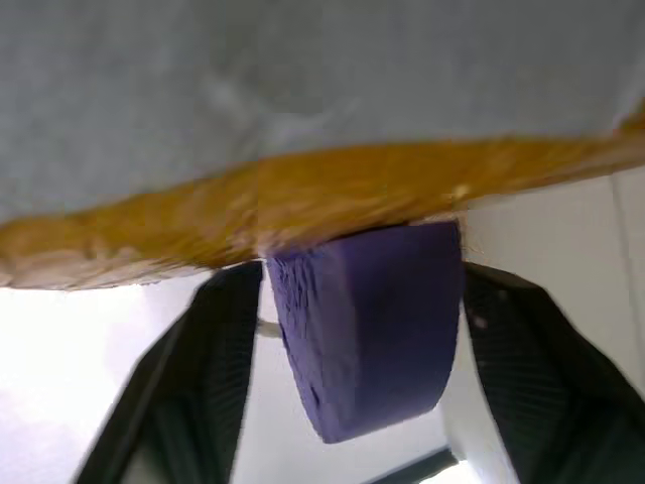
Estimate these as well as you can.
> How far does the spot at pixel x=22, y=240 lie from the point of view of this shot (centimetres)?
Somewhere near 6.6 centimetres.
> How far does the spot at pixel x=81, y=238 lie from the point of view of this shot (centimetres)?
Somewhere near 6.7 centimetres.
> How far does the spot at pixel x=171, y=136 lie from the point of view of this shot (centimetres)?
Somewhere near 5.2 centimetres.
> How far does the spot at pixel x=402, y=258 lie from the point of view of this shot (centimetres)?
Somewhere near 7.2 centimetres.
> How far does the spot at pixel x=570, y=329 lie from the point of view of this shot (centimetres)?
Somewhere near 6.9 centimetres.
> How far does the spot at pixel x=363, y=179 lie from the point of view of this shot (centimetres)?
Somewhere near 6.1 centimetres.
